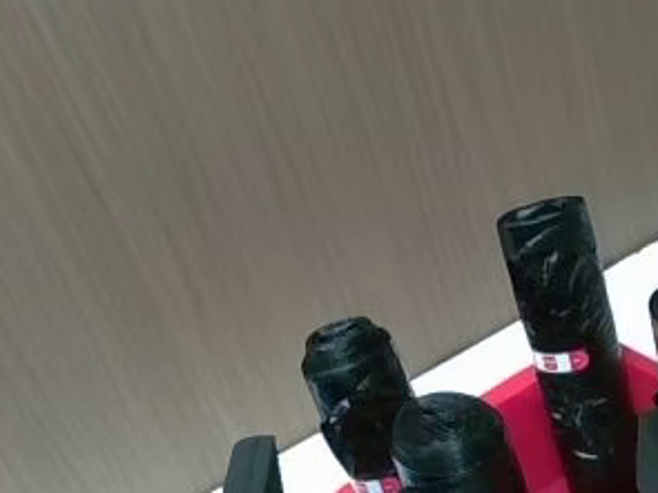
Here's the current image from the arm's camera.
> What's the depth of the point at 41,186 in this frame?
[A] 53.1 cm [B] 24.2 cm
A
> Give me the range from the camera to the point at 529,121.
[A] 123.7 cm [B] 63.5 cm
B
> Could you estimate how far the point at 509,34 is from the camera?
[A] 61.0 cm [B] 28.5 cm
A
